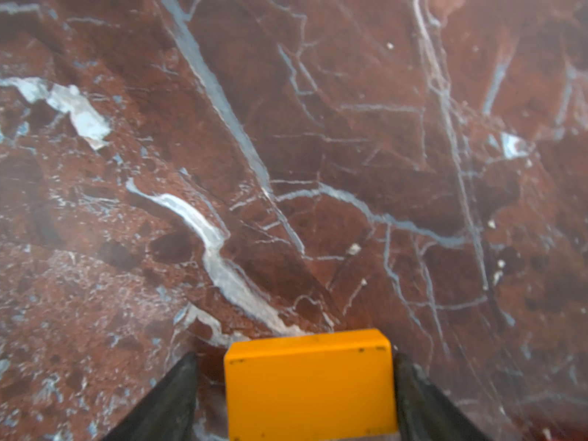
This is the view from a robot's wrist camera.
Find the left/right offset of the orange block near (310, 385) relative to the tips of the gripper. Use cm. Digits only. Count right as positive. +0.7
